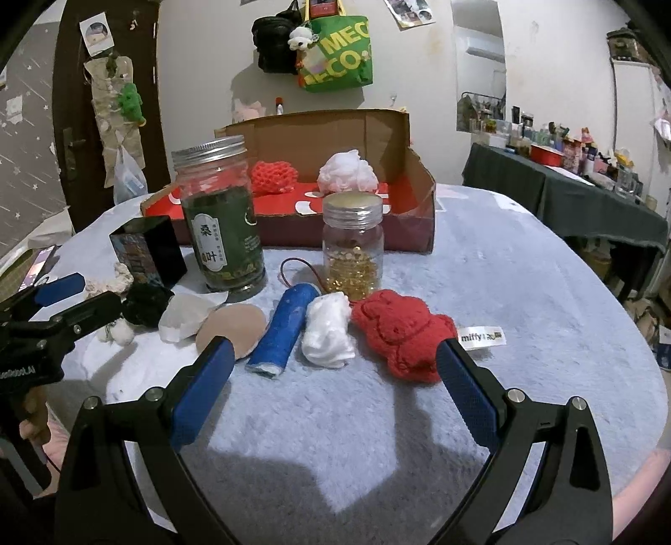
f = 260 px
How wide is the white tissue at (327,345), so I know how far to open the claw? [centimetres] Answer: 2.5 cm, roughly.
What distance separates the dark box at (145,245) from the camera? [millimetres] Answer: The depth is 186 mm.
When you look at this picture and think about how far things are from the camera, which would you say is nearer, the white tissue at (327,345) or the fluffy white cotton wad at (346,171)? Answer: Pretty sure it's the white tissue.
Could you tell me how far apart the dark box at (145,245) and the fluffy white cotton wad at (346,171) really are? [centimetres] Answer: About 28.2 cm apart.
